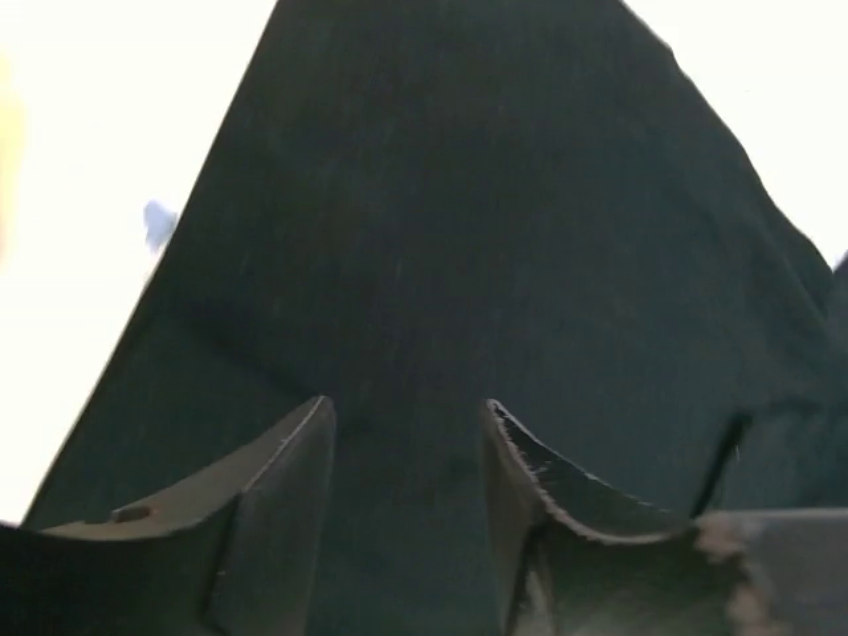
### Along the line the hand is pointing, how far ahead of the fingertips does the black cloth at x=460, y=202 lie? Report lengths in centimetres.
About 12.0 centimetres.

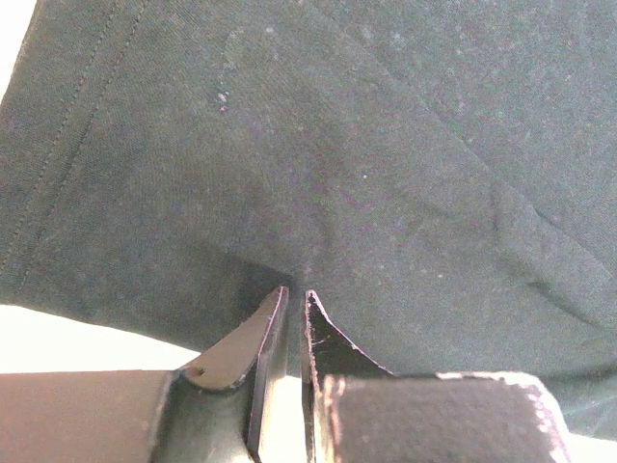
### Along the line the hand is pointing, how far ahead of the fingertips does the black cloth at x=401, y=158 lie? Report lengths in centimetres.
About 4.6 centimetres.

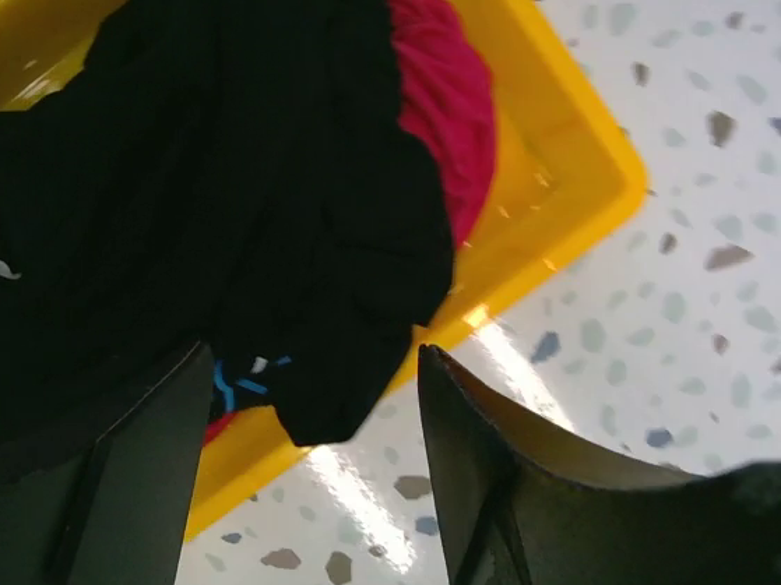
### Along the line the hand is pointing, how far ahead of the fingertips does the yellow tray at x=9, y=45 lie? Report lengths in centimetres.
About 15.4 centimetres.

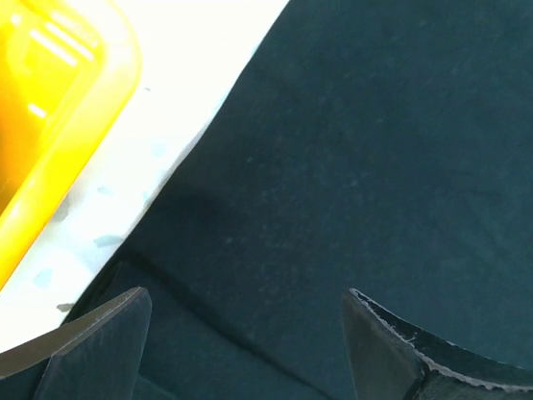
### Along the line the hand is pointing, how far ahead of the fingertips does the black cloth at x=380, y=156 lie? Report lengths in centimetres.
About 10.1 centimetres.

